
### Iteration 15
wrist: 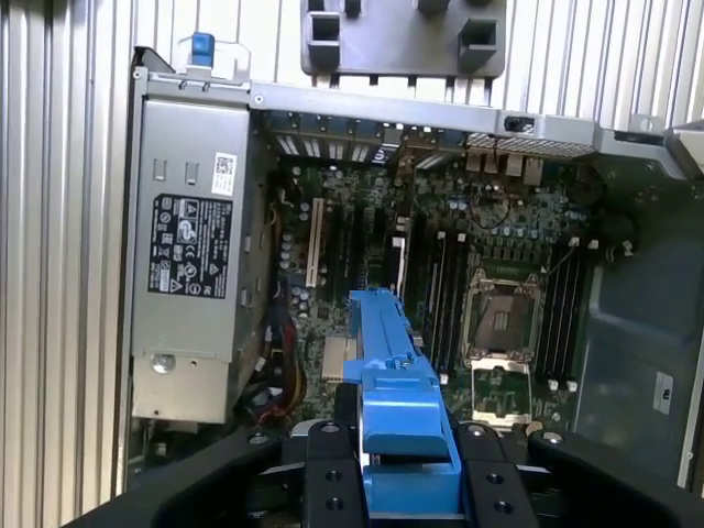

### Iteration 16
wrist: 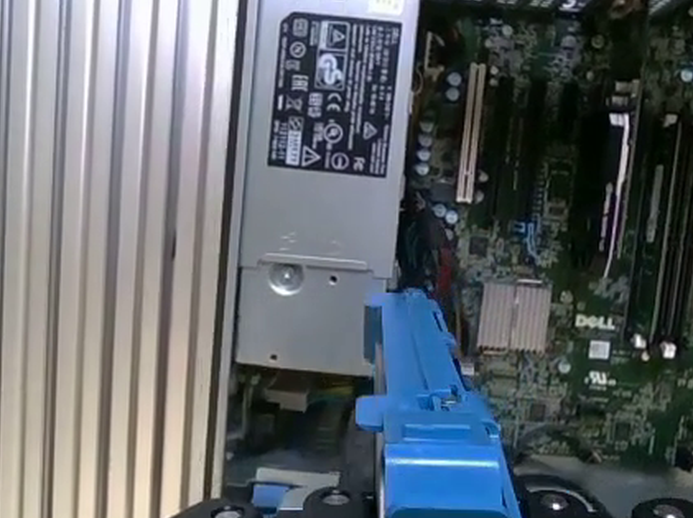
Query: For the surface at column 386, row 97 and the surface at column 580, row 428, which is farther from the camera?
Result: the surface at column 580, row 428
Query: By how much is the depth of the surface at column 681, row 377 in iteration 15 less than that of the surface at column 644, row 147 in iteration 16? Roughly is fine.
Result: 8 cm
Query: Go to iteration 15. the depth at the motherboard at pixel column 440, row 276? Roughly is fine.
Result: 44 cm
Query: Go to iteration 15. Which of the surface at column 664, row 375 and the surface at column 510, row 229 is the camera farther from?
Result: the surface at column 510, row 229
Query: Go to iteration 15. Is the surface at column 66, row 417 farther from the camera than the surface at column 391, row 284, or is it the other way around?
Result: the surface at column 66, row 417
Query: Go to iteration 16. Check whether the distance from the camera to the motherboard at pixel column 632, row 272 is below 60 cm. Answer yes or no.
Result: yes
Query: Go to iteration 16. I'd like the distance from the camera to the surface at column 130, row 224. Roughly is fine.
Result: 47 cm
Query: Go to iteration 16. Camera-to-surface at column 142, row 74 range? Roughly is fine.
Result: 46 cm
